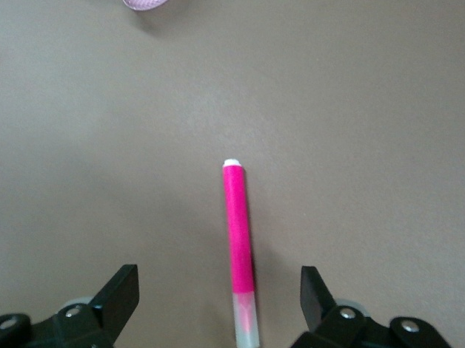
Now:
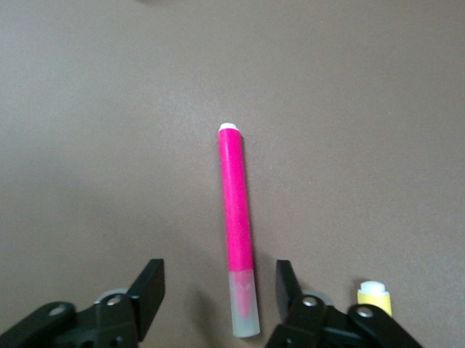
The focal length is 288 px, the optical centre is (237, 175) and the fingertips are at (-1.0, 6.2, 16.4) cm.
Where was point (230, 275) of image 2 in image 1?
[234, 296]
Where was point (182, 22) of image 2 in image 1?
[189, 56]
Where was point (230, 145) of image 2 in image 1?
[234, 181]
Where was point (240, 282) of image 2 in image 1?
[242, 303]
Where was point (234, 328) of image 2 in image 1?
[237, 342]
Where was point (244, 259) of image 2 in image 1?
[246, 282]
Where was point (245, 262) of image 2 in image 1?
[247, 285]
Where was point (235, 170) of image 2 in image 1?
[238, 202]
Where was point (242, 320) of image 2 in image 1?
[244, 336]
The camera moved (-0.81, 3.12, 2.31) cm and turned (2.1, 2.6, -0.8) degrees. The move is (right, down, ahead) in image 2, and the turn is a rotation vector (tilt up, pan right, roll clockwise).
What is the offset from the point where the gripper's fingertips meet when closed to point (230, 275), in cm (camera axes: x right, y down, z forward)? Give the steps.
Match in image 1: (234, 296)
Lens distortion: small
With the camera's turn undone = (234, 296) rotated by (-2.1, -2.6, 0.8) degrees = (219, 309)
Shift in y = 309 - 275 = 34 px
Pixels from centre = 309 - 175 = 134 px
Depth = (focal length * move down - pixels from centre * move ahead) / shift = (288 * 3.12 - 134 * 2.31) / 34 = (898.56 - 309.54) / 34 = 589.02 / 34 = 17.3 cm
Right of the camera = (x - centre x) * depth / focal length = (230 - 237) * 17.3 / 288 = -0.4 cm
Down from the camera = (y - centre y) * depth / focal length = (275 - 175) * 17.3 / 288 = 6.0 cm
Offset = (right, down, depth) - fingertips = (-0.4, 6.0, 17.3) - (-1.0, 6.2, 16.4) = (0.6, -0.2, 0.9) cm
Would closing now pinch that exact spot? maybe
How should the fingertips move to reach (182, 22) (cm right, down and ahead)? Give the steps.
Match in image 1: (189, 56)
Lens distortion: small
With the camera's turn undone = (189, 56) rotated by (-2.1, -2.6, 0.8) degrees = (178, 66)
Shift in y = 66 - 22 = 44 px
Pixels from centre = 66 - 175 = -109 px
Depth = (focal length * move down - pixels from centre * move ahead) / shift = (288 * 3.12 - (-109) * 2.31) / 44 = (898.56 - (-251.79)) / 44 = 1150.35 / 44 = 26.1 cm
Right of the camera: about -5.0 cm
Down from the camera: about -14.1 cm
Offset = (right, down, depth) - fingertips = (-5.0, -14.1, 26.1) - (-1.0, 6.2, 16.4) = (-4.0, -20.3, 9.7) cm
Would closing now pinch that exact spot? no
